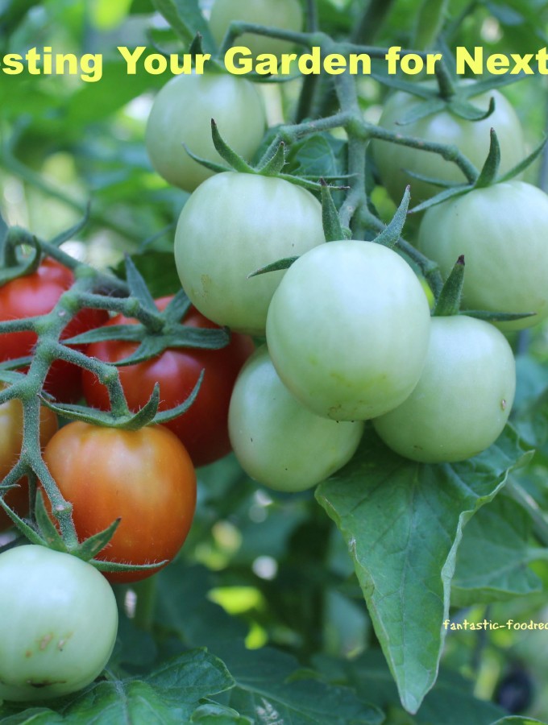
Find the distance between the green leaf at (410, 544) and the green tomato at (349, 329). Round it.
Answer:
0.07 m.
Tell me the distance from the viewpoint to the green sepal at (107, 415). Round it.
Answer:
0.37 m.
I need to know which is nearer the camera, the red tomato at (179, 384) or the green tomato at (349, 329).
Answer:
The green tomato.
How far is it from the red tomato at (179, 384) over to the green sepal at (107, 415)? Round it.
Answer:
0.04 m.
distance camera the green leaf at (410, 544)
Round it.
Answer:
0.36 m.
